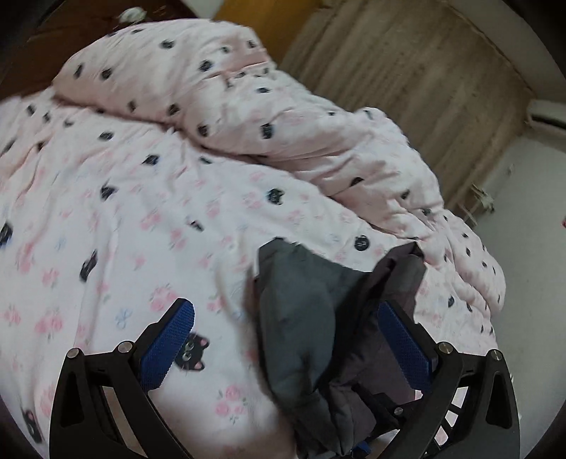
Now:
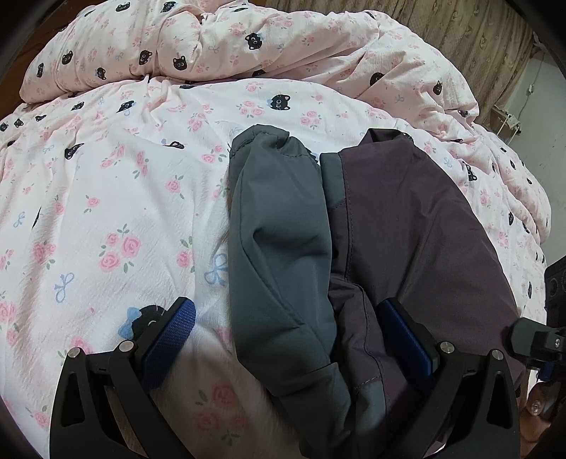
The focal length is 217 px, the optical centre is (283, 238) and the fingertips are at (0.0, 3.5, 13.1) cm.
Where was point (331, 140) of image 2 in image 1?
[306, 239]
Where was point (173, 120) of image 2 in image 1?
[194, 198]
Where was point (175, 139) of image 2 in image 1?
[197, 220]
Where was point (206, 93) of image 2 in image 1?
[220, 174]
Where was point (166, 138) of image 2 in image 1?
[189, 216]
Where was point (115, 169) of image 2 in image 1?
[154, 235]
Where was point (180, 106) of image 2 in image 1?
[198, 182]
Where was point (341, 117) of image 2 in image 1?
[318, 219]
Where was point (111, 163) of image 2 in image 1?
[150, 228]
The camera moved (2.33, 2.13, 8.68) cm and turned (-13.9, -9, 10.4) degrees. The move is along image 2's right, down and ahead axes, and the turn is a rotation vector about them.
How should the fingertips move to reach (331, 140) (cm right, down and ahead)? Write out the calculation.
In image 1: (306, 239)
Lens distortion: too large to triangulate
Depth ~ 22.0 cm
Right of the camera ~ 5.3 cm
Down from the camera ~ -10.9 cm
Offset = (right, down, depth) - fingertips = (5.3, -10.9, 22.0) - (0.0, 3.5, 13.1) = (5.3, -14.4, 8.9) cm
Is that point where the fingertips would close? no
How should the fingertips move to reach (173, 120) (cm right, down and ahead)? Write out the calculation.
In image 1: (194, 198)
Lens distortion: too large to triangulate
Depth ~ 17.9 cm
Right of the camera ~ -11.4 cm
Down from the camera ~ -12.2 cm
Offset = (right, down, depth) - fingertips = (-11.4, -12.2, 17.9) - (0.0, 3.5, 13.1) = (-11.4, -15.7, 4.8) cm
Is that point where the fingertips would close? no
